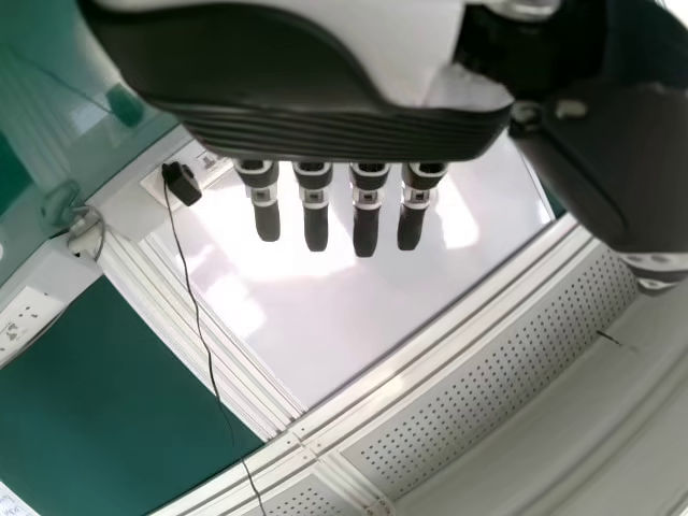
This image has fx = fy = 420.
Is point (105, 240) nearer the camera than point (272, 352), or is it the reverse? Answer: point (105, 240)
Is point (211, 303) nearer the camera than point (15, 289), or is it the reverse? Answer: point (15, 289)
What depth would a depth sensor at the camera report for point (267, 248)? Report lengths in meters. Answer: 0.68
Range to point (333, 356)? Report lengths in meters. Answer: 0.76
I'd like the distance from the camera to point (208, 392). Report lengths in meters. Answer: 0.70
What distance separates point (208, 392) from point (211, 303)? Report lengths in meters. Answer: 0.17
